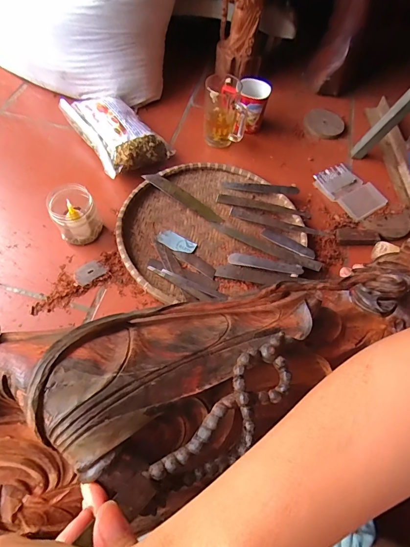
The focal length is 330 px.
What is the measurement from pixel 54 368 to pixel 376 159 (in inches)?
33.05

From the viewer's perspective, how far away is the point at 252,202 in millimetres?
672

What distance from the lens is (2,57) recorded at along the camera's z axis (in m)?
0.829

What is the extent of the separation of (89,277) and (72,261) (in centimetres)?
5.0

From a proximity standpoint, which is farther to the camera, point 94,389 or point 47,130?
point 47,130

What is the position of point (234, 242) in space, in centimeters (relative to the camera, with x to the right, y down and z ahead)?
(5.4, -5.7, 62.4)

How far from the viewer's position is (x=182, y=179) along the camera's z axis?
2.290ft

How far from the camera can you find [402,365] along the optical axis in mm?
191

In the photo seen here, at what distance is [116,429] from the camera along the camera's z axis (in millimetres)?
204

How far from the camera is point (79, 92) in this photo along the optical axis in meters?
0.795

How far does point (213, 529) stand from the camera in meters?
0.136

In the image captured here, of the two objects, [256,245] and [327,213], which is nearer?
[256,245]

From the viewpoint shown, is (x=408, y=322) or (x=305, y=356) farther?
(x=408, y=322)

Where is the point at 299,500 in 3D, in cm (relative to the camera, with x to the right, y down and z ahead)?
(4.1, 9.8, 14.4)

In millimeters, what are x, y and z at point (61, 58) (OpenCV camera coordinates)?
(-317, -475, 741)

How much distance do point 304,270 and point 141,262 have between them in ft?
0.931

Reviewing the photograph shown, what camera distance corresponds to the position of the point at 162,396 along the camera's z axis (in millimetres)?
224

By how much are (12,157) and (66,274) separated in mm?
339

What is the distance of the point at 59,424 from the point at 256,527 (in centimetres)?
12.5

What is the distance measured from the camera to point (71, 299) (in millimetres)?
550

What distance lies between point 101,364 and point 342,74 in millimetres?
946

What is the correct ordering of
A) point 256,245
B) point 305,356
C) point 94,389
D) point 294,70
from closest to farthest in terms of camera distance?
1. point 94,389
2. point 305,356
3. point 256,245
4. point 294,70

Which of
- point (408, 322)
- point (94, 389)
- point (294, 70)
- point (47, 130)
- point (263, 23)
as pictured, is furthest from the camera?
point (294, 70)
